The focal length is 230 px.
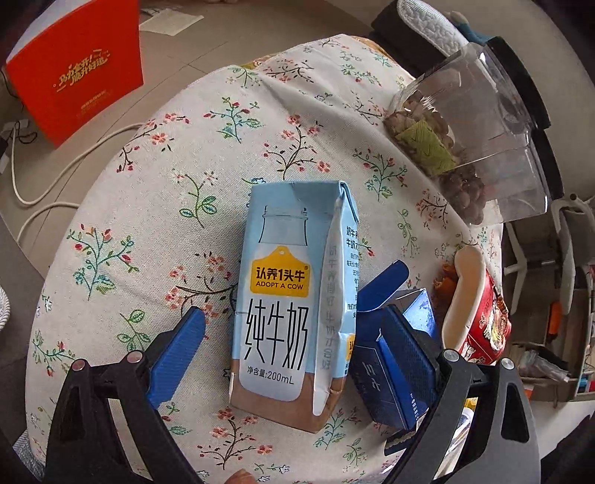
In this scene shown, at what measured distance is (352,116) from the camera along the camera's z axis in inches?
6.41

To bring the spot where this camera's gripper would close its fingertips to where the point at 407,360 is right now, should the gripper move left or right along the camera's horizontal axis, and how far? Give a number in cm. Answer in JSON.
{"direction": "right", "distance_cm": 4.8}

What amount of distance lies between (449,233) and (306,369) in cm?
21.2

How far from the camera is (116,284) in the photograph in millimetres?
98

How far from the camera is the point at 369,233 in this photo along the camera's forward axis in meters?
0.17

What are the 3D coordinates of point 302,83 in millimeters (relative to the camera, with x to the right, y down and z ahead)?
(8, -144, 166)

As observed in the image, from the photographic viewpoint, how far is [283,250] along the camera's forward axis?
0.10 meters

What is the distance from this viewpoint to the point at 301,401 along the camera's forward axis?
8.5 cm

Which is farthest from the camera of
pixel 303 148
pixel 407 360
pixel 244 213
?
pixel 303 148

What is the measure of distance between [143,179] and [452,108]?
0.23 meters

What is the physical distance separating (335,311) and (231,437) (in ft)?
0.37

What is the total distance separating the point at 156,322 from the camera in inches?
4.10

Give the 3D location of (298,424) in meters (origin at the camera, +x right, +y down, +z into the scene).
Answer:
(0.003, 0.081, 0.082)

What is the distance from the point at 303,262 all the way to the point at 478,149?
0.653 feet

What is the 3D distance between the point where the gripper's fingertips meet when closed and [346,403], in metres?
0.10

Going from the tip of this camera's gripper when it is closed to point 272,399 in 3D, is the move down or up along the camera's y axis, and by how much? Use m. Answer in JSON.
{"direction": "down", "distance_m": 0.036}

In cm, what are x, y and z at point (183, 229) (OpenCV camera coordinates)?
(-6.1, -0.9, 11.8)

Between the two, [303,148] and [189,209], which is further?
[303,148]

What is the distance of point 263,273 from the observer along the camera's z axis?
104mm

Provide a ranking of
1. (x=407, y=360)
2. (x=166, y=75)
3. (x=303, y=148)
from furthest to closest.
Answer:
(x=166, y=75) → (x=303, y=148) → (x=407, y=360)

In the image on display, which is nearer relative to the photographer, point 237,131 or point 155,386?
point 155,386

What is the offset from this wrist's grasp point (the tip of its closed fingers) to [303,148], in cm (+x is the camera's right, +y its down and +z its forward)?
(0.8, -10.5, 2.5)

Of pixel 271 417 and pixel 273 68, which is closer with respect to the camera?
pixel 271 417

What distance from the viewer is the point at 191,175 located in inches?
4.83

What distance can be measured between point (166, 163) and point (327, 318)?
0.12 m

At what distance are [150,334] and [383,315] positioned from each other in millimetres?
125
